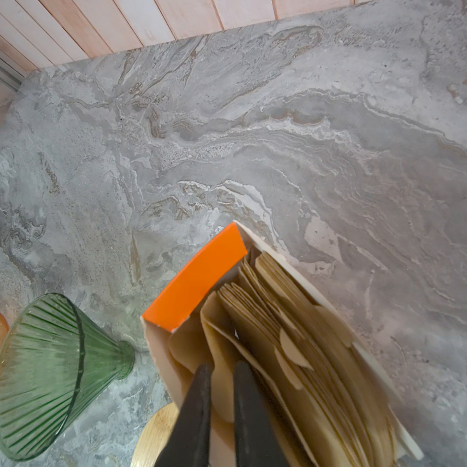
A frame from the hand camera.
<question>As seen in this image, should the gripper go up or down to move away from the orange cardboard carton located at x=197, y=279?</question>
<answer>Down</answer>
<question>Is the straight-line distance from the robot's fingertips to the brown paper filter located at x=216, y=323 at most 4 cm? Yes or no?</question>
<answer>Yes</answer>
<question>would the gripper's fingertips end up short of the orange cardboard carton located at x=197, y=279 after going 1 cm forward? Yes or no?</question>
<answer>Yes</answer>
